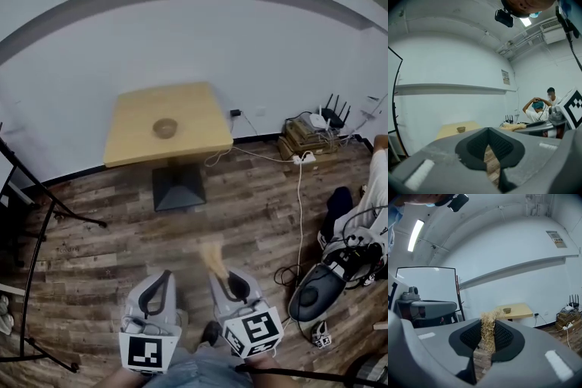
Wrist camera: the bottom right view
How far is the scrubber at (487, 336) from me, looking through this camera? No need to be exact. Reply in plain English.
The scrubber at (487, 336) is at a depth of 10 centimeters.
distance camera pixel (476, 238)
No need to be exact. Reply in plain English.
Measured from the camera, pixel (476, 238) is 125 centimeters away.
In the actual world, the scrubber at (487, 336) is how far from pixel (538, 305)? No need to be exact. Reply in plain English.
Straight-line distance, the scrubber at (487, 336) to pixel (538, 305): 124 centimeters.
